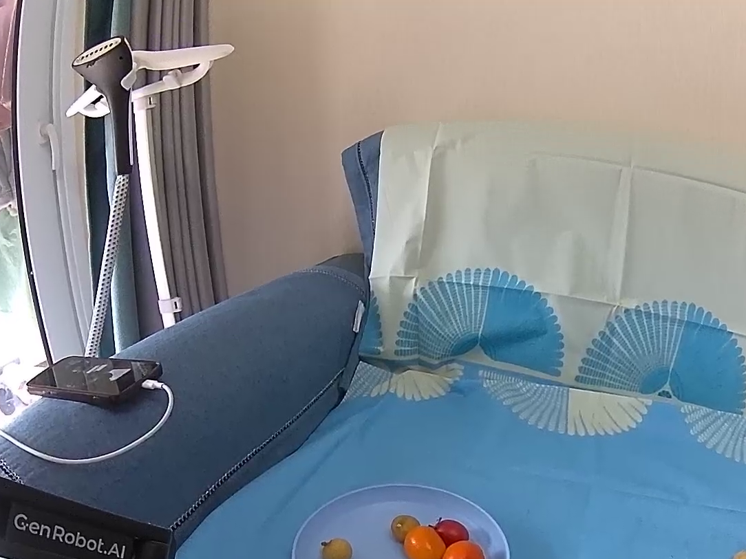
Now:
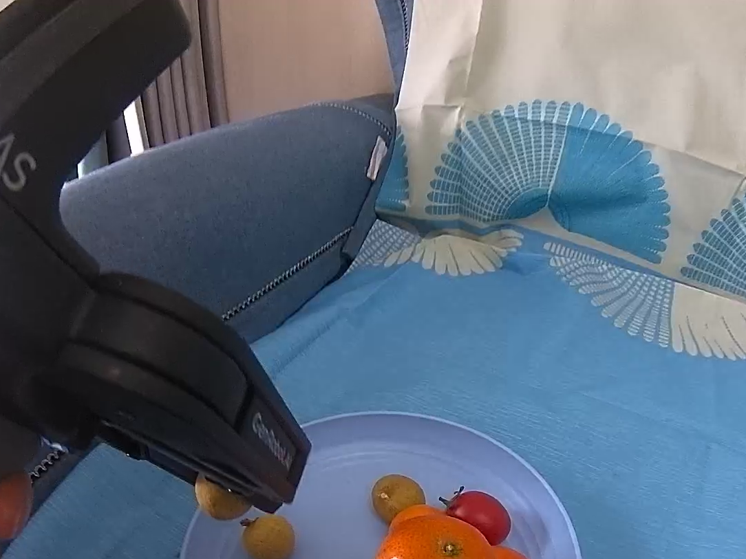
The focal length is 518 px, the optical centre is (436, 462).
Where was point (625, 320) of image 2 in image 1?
[536, 419]
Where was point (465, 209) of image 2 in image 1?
[422, 351]
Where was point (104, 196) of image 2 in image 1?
[193, 352]
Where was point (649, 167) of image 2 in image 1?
[547, 309]
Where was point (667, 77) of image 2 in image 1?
[556, 241]
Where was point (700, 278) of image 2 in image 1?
[589, 381]
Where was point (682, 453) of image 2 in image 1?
[572, 494]
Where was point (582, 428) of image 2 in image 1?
[508, 487]
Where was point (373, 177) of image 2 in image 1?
[356, 330]
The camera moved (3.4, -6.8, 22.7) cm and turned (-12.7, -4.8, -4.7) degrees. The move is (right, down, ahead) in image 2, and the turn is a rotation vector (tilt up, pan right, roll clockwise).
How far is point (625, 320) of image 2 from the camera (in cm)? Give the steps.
In image 1: (536, 419)
Lens distortion: too large to triangulate
Depth ≈ 44.2 cm
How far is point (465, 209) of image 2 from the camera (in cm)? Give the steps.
In image 1: (422, 351)
Lens distortion: too large to triangulate
Depth ≈ 52.1 cm
